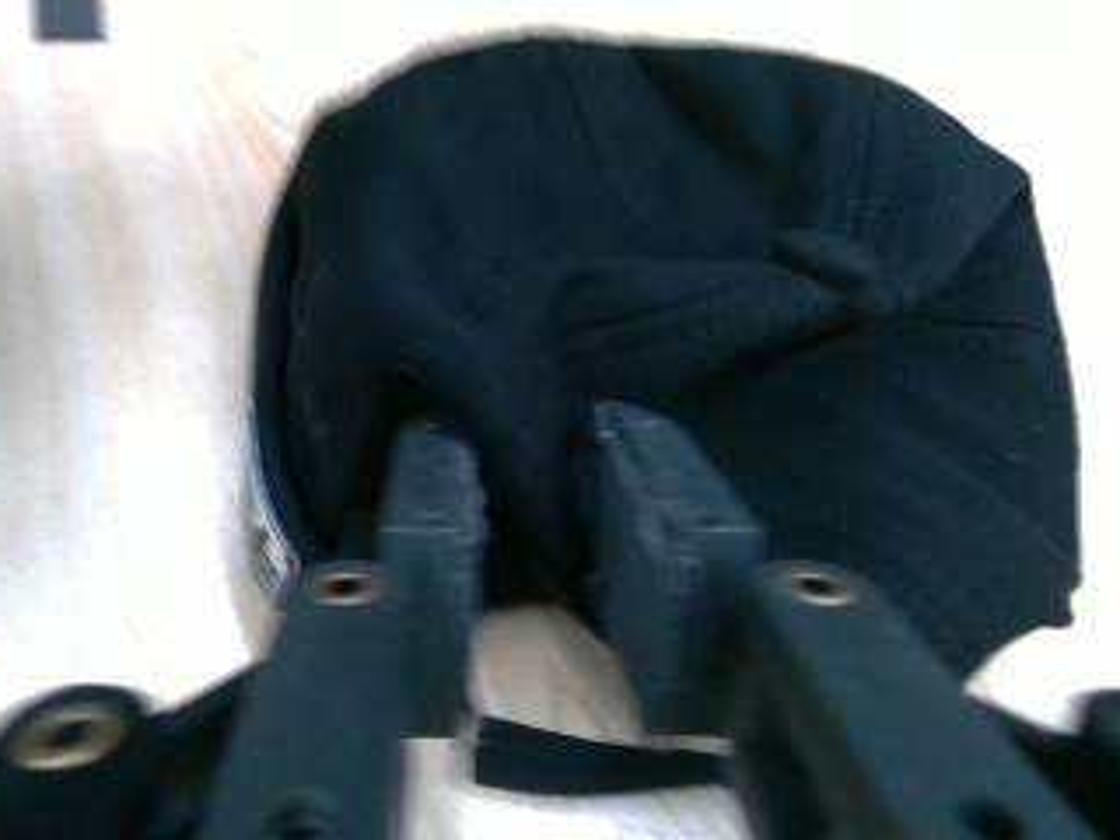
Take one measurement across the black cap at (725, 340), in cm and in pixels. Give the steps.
Real size ≈ 17.3 cm
Edges: (263, 272), (1069, 392)
Size in pixels = sqrt((1069 - 263)^2 + (392 - 272)^2) = 815 px
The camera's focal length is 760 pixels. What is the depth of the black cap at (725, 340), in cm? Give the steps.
Distance from the camera = focal length * real size / size in pixels = 760 * 17.3 / 815 = 16.1 cm
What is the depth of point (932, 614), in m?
0.107
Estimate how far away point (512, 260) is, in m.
0.155
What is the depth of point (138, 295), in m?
0.196
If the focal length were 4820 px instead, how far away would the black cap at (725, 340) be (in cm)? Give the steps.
Distance from the camera = focal length * real size / size in pixels = 4820 * 17.3 / 815 = 102.3 cm
